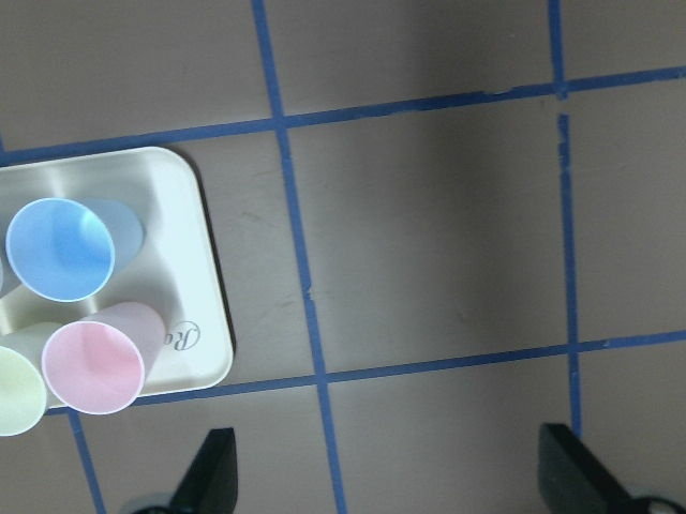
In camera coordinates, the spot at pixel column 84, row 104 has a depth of 41.7 cm.
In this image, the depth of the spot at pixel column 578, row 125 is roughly 42.8 cm.
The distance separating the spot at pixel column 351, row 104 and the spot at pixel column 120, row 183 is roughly 21.0 cm.
